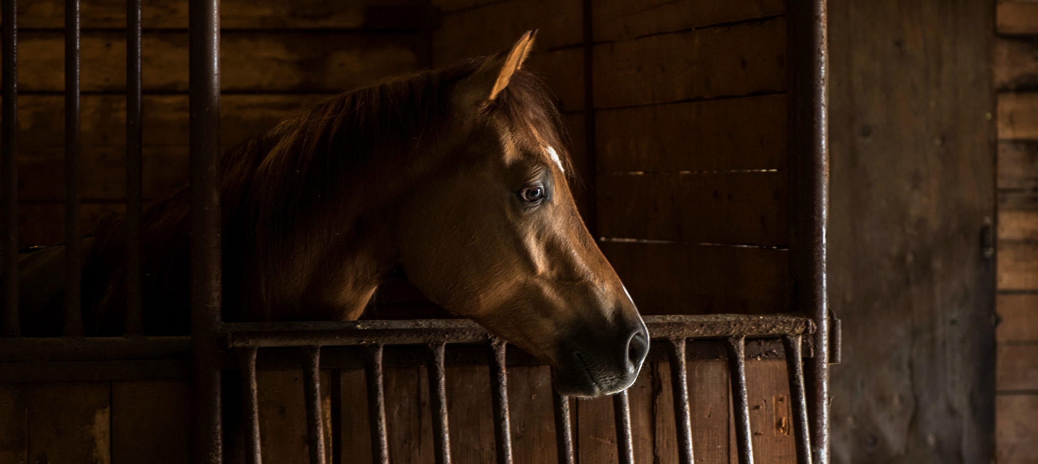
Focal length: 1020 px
What is the depth value of the horse at column 383, row 223 (metres)?
about 2.08 metres
the spot at column 505, row 189 vs the spot at column 640, row 16, which is further away
the spot at column 640, row 16
Determine whether the spot at column 387, row 106 is located at a distance greater than 4 metres from the camera. Return a boolean.
false
